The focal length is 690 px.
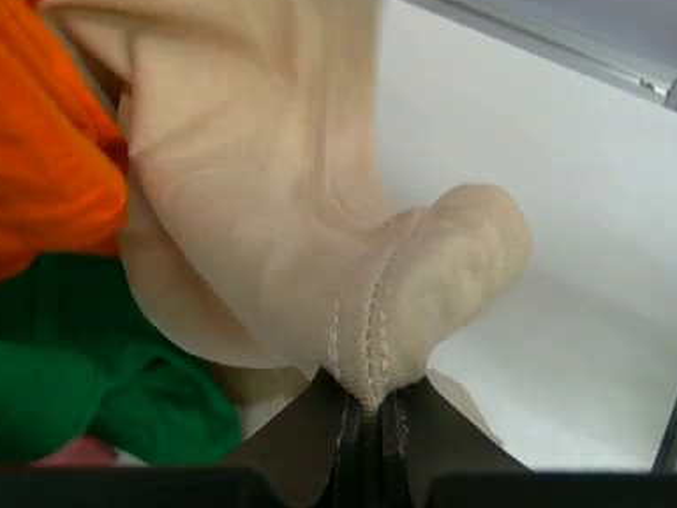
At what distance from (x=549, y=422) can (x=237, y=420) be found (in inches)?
7.82

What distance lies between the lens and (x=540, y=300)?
469mm

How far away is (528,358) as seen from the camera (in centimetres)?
45.2

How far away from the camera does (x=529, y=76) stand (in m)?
0.55

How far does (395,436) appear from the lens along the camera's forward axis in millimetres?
88

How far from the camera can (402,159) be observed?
1.718 feet

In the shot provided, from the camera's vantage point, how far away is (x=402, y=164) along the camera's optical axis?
0.52m

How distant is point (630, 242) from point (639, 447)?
14.7 centimetres

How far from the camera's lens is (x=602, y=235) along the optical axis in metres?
0.49

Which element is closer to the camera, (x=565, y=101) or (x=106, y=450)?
(x=106, y=450)

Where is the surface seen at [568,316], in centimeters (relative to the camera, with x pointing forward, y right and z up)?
(46.4, 15.9, -4.3)

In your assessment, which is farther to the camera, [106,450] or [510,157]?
[510,157]

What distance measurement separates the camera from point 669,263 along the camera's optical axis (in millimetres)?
477

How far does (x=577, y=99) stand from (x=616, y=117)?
3.4cm

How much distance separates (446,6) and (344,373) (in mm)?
575

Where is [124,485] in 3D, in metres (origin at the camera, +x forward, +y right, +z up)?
(0.035, -0.011, -0.012)

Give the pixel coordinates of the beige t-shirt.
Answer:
[279, 203]

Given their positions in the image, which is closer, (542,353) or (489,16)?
(542,353)
